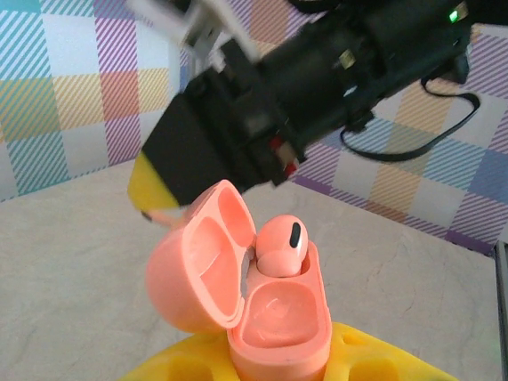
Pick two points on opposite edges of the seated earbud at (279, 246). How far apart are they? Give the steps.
Actual size ≈ 1.5 cm
Edge pixels: (255, 246), (307, 246)
Apparent size = 307 − 255 = 52 px
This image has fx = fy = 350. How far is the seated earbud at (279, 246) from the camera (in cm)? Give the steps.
Distance = focal length × actual size ÷ apparent size = 350 × 1.5 ÷ 52 = 10.1 cm
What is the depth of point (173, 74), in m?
0.782
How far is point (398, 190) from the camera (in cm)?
73.6
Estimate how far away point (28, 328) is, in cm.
34.9
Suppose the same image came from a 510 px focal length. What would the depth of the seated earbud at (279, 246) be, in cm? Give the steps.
Distance = focal length × actual size ÷ apparent size = 510 × 1.5 ÷ 52 = 14.7 cm
